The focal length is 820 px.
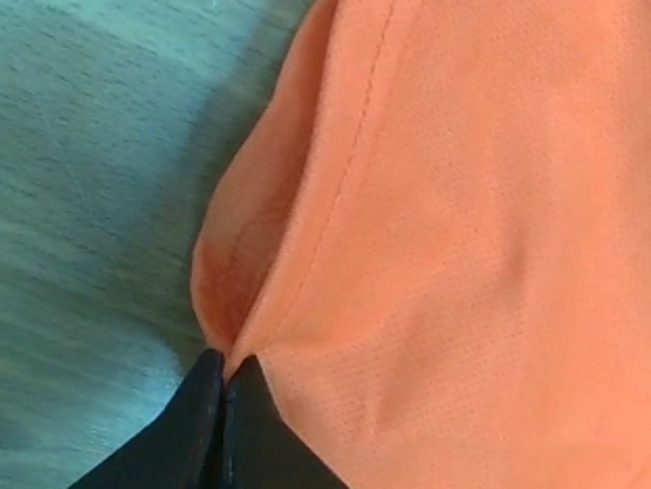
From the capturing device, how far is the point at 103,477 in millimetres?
87

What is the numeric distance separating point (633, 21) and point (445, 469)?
108mm

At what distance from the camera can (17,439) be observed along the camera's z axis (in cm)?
15.9

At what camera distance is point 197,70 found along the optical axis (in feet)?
0.514

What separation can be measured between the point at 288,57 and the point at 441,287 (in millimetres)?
58

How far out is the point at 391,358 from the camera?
175 millimetres

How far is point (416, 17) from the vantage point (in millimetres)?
167

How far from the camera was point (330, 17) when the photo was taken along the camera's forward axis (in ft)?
0.530

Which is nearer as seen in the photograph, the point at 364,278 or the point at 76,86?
the point at 76,86

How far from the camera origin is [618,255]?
0.652 feet

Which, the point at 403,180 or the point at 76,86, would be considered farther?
the point at 403,180

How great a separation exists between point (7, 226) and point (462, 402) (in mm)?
104

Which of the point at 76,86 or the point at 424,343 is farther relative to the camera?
the point at 424,343

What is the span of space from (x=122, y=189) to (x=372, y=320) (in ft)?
0.191

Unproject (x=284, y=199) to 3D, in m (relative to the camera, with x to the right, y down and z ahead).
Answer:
(-0.008, -0.009, 0.162)

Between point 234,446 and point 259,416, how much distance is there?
1.1 centimetres

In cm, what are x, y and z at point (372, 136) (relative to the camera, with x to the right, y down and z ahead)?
(0.9, -2.2, 16.7)

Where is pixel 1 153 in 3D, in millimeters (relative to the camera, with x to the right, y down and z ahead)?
(-59, -17, 146)

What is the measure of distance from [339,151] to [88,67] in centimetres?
5.0

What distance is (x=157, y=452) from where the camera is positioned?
0.094 metres

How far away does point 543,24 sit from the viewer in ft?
0.585
